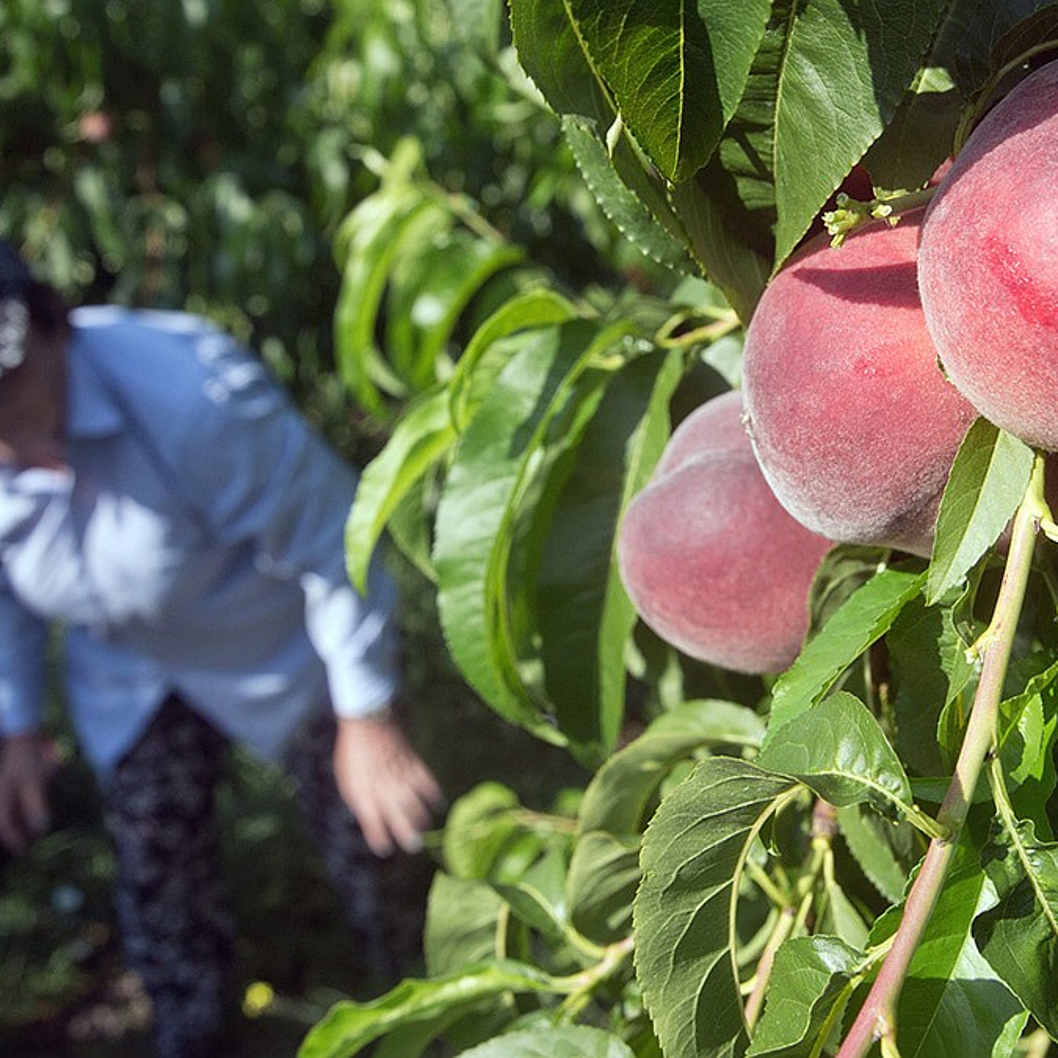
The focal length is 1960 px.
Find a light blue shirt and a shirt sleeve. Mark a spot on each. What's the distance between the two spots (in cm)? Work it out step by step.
Light blue shirt: pixel (160, 549), depth ≈ 204.9 cm
Shirt sleeve: pixel (295, 530), depth ≈ 207.1 cm
Difference across the image ≈ 13.7 cm
Depth difference = 207.1 - 204.9 = 2.2 cm
Straight-line distance = √(difference across the image² + depth difference²) = √(13.7² + 2.2²) = 13.9 cm
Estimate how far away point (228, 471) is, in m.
2.02
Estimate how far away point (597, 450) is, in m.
1.17
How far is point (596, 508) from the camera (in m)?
1.18
